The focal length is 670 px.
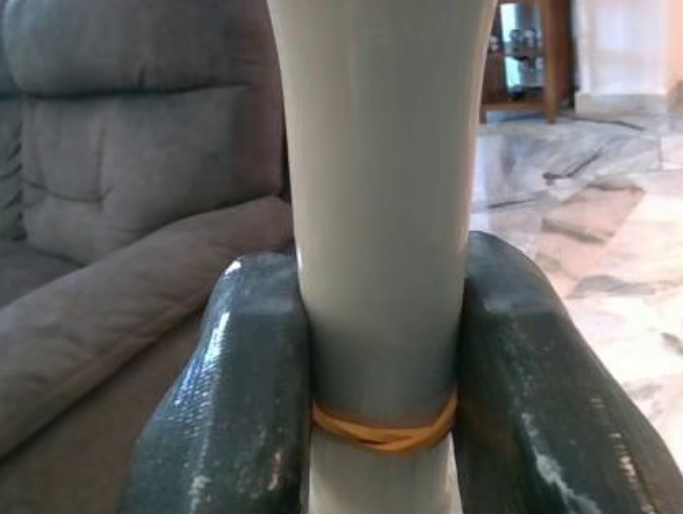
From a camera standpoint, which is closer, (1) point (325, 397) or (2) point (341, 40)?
(2) point (341, 40)

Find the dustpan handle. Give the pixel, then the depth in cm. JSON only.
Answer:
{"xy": [384, 175], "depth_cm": 6.8}

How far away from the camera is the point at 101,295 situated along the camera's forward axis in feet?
2.661

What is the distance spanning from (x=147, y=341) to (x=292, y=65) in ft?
2.572

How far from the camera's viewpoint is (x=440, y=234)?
73 millimetres

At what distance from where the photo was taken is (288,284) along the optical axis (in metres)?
0.081

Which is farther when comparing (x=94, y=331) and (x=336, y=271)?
(x=94, y=331)

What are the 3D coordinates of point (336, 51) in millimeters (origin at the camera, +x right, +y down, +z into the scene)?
(-1, -19, 63)

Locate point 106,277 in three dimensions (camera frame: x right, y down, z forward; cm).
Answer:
(-29.9, 2.6, 84.3)

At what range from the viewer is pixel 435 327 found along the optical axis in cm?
7.9

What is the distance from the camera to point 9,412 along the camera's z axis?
2.368 feet

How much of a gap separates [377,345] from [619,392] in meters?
0.026

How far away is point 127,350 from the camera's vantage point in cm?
79.0

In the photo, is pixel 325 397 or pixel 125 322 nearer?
pixel 325 397

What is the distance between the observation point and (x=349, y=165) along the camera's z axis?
0.068m

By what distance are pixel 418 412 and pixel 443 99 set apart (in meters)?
0.040

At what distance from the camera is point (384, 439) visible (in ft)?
0.280

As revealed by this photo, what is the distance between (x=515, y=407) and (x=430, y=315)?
0.052 feet
